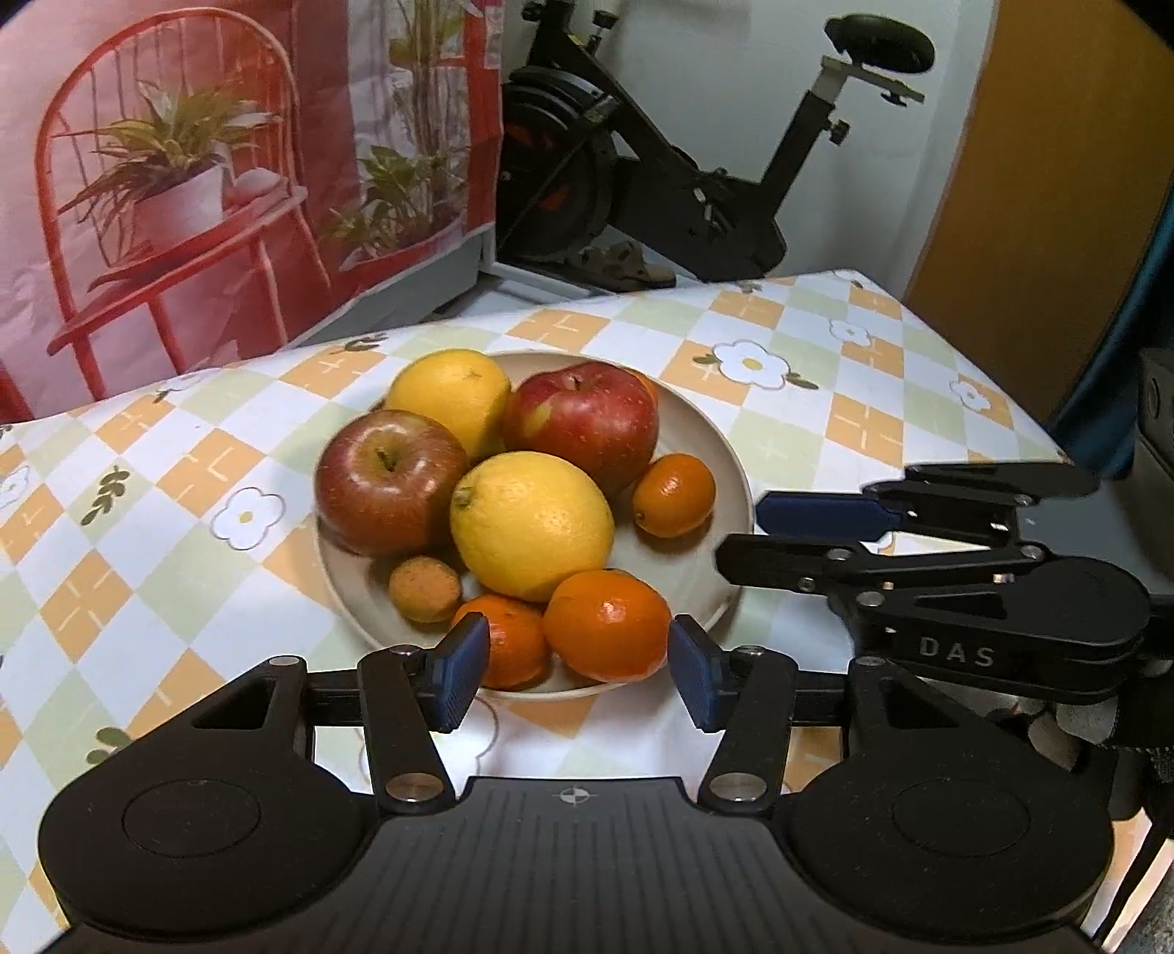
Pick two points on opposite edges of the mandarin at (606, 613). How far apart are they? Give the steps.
Actual span ≈ 3.7 cm
Opposite edges: (606, 569), (606, 681)
Span in the image = 681 − 569 = 112 px
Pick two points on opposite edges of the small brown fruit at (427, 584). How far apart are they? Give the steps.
Actual span ≈ 2.8 cm
Opposite edges: (408, 622), (440, 559)
Span in the image = √((440 − 408)² + (622 − 559)²) = 71 px
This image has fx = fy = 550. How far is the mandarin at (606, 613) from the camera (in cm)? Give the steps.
Depth = focal length × actual span / span in the image = 550 × 3.7 / 112 = 18.2 cm
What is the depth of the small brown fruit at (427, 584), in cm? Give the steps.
Depth = focal length × actual span / span in the image = 550 × 2.8 / 71 = 21.7 cm
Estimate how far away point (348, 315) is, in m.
0.92
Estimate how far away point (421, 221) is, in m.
0.95
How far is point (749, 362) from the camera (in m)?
0.36
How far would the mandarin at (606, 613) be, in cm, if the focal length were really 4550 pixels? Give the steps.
Depth = focal length × actual span / span in the image = 4550 × 3.7 / 112 = 150.3 cm
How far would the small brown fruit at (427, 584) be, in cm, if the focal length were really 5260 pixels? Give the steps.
Depth = focal length × actual span / span in the image = 5260 × 2.8 / 71 = 207.4 cm
